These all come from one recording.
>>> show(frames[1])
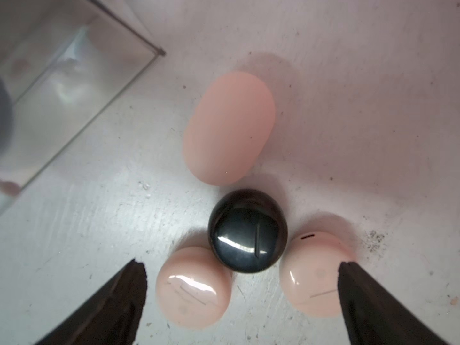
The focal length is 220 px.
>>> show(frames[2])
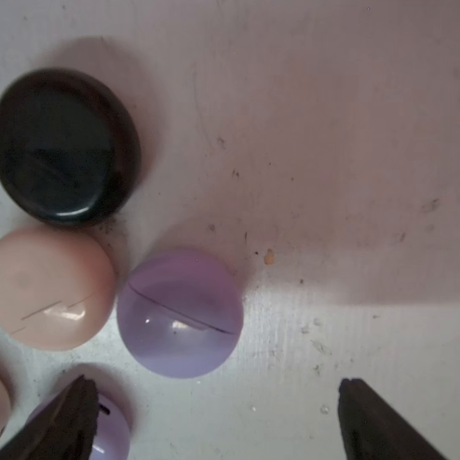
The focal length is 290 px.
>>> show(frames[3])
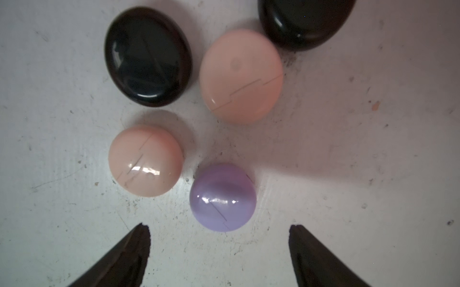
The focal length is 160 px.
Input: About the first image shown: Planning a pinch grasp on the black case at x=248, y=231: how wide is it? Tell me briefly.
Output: About 48 mm, judging by the image.
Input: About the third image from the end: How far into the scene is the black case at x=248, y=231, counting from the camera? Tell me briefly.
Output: About 129 mm from the camera.
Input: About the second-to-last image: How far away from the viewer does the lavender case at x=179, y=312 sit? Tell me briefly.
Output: Looks like 101 mm.
